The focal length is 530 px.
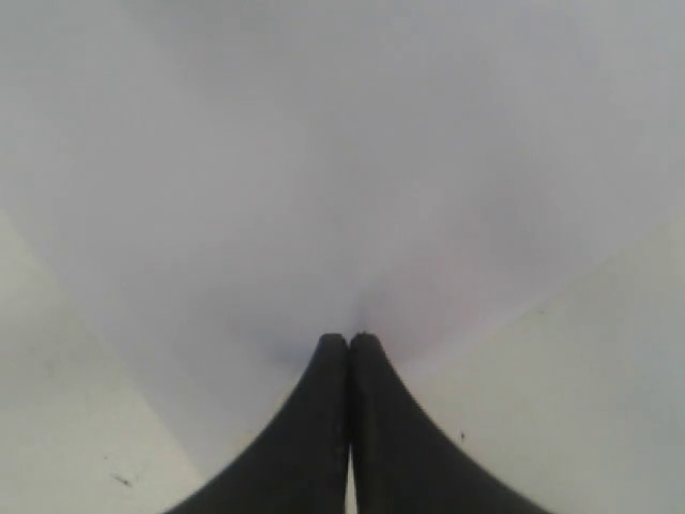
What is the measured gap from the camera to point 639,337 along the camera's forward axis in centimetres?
15.7

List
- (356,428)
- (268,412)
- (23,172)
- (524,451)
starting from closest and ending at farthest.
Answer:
(356,428) < (23,172) < (268,412) < (524,451)

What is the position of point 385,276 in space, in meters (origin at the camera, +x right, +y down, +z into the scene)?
(0.011, 0.011, 0.134)

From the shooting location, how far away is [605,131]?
0.144 meters

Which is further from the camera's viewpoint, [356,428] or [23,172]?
[23,172]

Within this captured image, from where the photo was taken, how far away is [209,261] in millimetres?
122

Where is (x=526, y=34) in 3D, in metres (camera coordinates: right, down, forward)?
(0.047, -0.050, 0.134)

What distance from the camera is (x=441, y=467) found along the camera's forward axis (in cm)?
6.9

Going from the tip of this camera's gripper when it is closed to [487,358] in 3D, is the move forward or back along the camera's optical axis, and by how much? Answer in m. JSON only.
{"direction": "forward", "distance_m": 0.026}

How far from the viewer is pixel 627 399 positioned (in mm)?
159

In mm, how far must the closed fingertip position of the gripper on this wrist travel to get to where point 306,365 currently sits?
16

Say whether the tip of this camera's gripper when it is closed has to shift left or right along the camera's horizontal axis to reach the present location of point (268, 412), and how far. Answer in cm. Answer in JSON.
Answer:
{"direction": "left", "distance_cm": 2.0}

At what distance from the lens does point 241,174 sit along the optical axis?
12.1 centimetres

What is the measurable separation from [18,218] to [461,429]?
121 mm

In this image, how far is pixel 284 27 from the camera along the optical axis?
0.119 m

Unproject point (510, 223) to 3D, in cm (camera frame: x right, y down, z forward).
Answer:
(4.5, -0.3, 14.1)

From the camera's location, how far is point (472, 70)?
132mm

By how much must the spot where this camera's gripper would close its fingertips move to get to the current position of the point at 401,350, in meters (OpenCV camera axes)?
(0.014, -0.001, 0.019)

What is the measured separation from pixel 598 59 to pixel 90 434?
0.513ft

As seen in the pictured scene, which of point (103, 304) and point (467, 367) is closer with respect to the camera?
point (103, 304)

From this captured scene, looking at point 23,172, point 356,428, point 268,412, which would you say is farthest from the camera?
point 268,412

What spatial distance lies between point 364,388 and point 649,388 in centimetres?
11.4

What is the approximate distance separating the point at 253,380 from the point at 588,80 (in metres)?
0.116

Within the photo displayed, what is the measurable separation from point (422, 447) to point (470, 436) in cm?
8.1

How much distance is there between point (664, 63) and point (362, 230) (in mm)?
97

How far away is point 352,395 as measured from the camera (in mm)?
92

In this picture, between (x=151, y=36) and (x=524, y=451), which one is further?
(x=524, y=451)
